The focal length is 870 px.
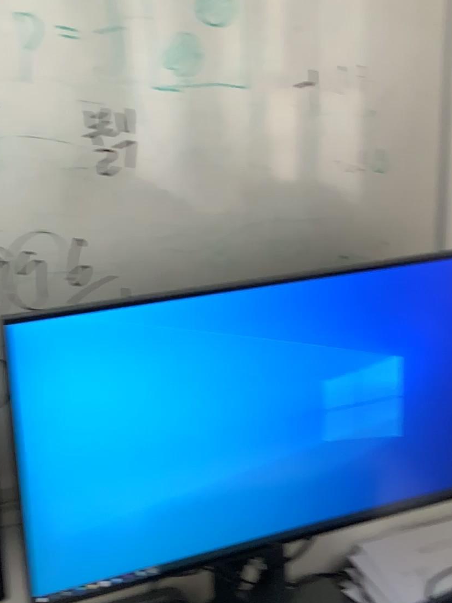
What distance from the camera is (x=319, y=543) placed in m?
1.29

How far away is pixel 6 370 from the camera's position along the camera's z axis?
0.99 m

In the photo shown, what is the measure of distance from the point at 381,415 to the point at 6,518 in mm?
474

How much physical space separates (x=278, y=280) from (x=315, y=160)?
16 cm

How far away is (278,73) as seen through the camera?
1.05 metres

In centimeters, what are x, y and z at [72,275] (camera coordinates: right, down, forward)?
(-18, -3, 103)

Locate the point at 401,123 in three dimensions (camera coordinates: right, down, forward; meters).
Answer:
(0.23, -0.24, 1.14)

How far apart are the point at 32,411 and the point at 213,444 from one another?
209 mm

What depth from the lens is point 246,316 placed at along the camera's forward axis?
95 centimetres

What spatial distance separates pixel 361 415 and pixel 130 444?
280 millimetres

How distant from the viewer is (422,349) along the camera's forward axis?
1.05 metres

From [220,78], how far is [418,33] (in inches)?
11.1

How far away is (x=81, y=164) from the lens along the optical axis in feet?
3.27

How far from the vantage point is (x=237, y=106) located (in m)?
1.05

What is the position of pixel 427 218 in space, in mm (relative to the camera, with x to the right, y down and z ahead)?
(279, -116, 1201)

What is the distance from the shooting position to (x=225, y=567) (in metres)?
1.23

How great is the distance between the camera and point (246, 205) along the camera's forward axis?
1090 mm

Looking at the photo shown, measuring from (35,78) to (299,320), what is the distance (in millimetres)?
395
